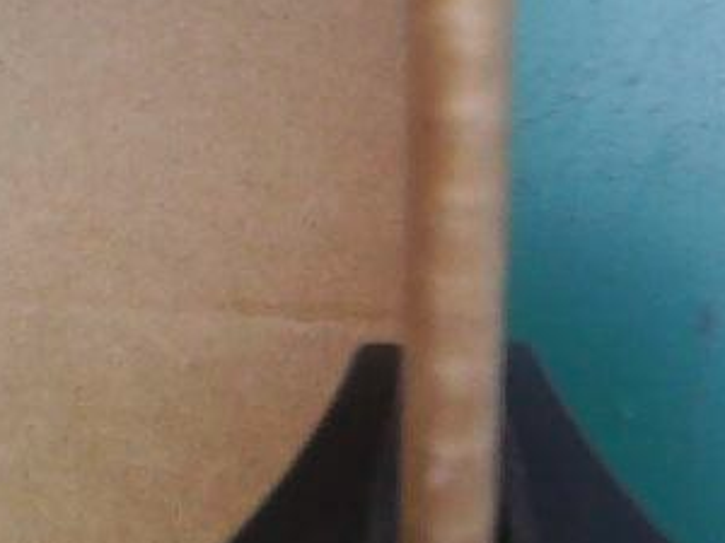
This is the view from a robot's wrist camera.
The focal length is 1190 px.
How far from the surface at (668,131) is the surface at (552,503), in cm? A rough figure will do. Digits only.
29

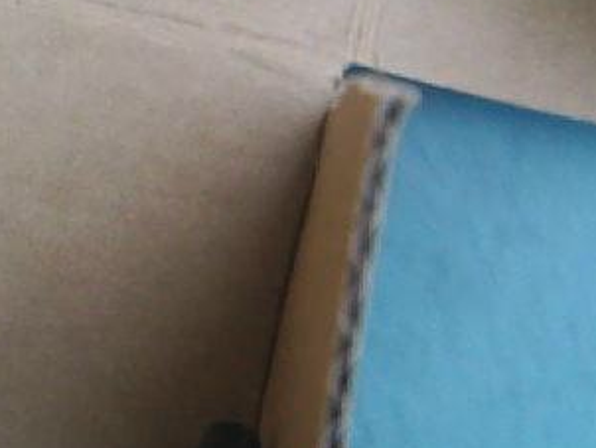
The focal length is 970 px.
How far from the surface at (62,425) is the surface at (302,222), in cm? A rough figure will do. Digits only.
6

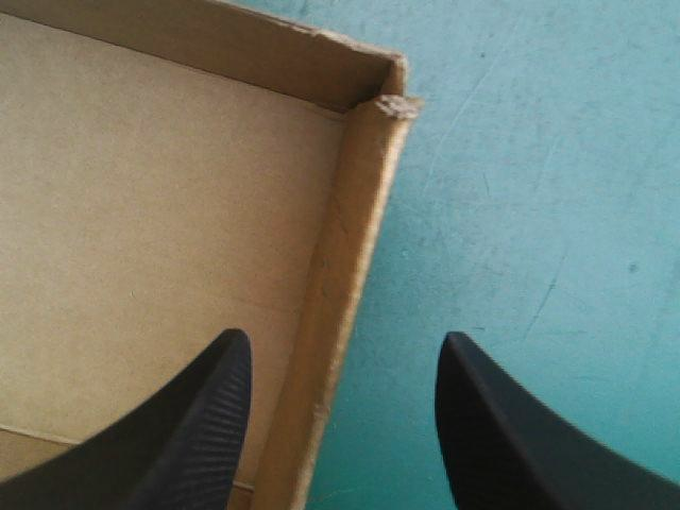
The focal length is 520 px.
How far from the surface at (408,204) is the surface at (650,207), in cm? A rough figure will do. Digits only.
11

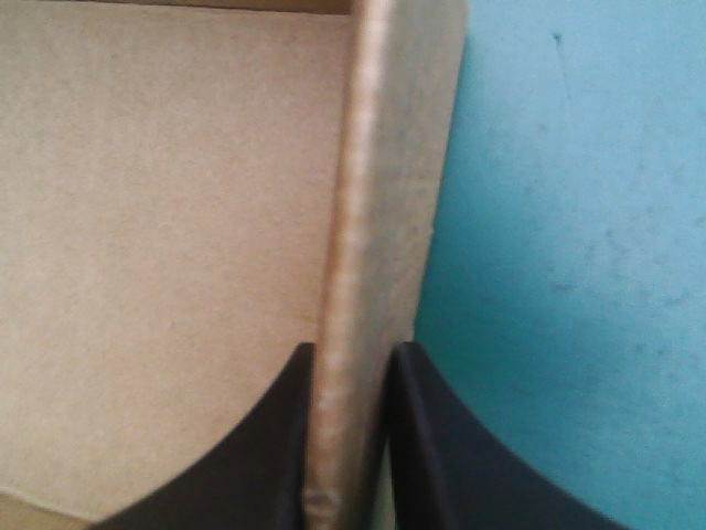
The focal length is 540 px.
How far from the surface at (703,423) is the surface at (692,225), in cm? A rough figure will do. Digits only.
5

